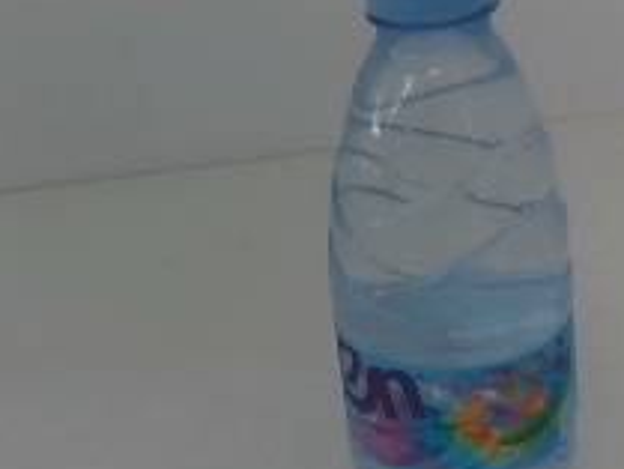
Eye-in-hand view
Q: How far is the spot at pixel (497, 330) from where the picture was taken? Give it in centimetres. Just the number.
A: 34.9
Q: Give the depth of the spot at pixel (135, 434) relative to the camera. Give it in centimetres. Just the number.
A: 44.4
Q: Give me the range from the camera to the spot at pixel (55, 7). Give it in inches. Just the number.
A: 23.3
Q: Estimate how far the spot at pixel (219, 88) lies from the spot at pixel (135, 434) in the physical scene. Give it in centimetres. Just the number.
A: 21.9
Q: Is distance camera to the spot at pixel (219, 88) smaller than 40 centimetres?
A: Nope.
